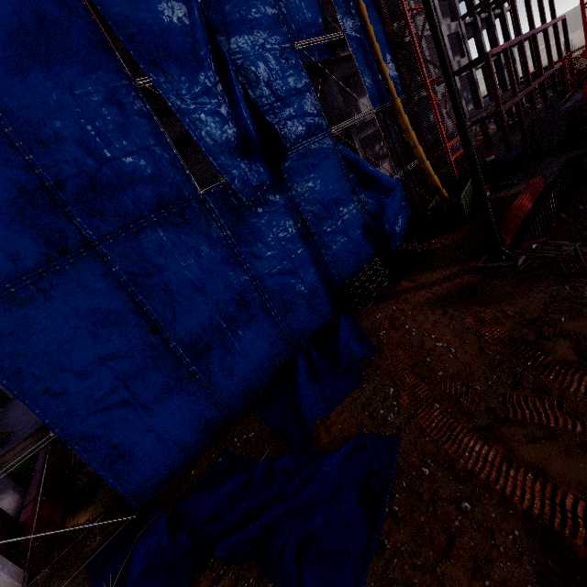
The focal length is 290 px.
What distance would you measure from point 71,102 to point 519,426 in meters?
14.8

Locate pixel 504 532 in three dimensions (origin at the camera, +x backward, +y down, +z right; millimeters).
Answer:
(-5258, 4280, 3787)

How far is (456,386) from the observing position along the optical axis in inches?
320

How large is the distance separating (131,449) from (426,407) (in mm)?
9348

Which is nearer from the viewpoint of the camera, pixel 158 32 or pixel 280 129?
pixel 158 32

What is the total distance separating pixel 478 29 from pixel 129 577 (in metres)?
45.6

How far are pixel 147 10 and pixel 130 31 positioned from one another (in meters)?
1.06

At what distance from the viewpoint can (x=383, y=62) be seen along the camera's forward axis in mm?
16531

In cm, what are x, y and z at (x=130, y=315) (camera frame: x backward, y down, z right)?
(-969, 74, -537)

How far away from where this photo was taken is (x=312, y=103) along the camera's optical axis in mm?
14242

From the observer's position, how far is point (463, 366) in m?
8.60

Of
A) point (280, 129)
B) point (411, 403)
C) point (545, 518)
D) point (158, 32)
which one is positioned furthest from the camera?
point (280, 129)

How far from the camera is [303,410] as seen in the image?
9812 millimetres

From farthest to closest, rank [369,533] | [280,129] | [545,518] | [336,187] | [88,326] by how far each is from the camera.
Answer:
1. [336,187]
2. [280,129]
3. [88,326]
4. [369,533]
5. [545,518]

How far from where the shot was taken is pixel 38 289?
329 inches

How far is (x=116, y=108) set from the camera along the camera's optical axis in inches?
375

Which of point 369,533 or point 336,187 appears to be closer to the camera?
point 369,533

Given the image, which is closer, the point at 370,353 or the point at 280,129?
the point at 370,353

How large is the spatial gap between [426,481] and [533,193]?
15670 millimetres

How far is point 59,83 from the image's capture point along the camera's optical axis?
8.68 metres

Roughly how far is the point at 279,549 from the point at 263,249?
976 cm

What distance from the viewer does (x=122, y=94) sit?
31.6 ft

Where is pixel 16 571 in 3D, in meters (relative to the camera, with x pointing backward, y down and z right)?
(-9.58, 9.08, -9.05)
